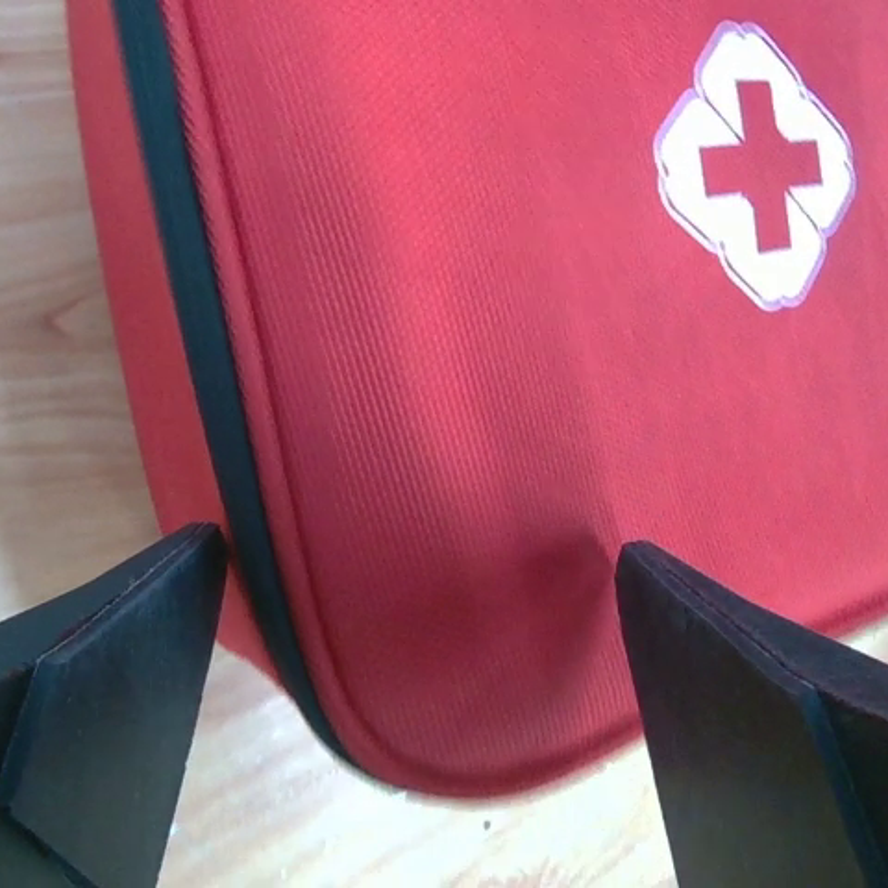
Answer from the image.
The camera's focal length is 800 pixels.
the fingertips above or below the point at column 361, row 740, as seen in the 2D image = above
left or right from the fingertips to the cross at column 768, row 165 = right
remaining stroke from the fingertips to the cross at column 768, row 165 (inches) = 3
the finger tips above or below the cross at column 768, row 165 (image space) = below
